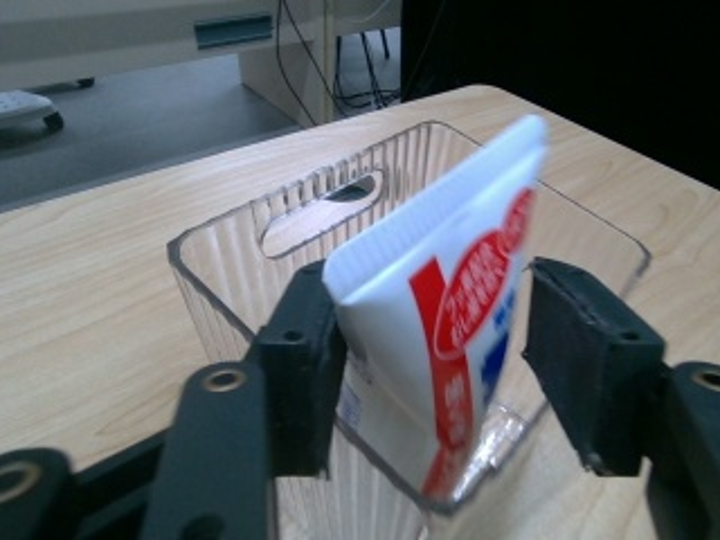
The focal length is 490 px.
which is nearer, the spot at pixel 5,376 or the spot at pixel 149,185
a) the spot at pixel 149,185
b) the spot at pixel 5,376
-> b
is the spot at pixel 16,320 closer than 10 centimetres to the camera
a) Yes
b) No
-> b
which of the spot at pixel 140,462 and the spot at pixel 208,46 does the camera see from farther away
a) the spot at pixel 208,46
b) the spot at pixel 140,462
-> a
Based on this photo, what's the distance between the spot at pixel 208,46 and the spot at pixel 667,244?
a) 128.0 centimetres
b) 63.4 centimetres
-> a
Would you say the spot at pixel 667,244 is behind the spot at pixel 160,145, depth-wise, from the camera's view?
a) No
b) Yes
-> a
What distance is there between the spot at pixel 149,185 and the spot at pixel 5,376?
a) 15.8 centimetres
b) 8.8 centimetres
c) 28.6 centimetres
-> a
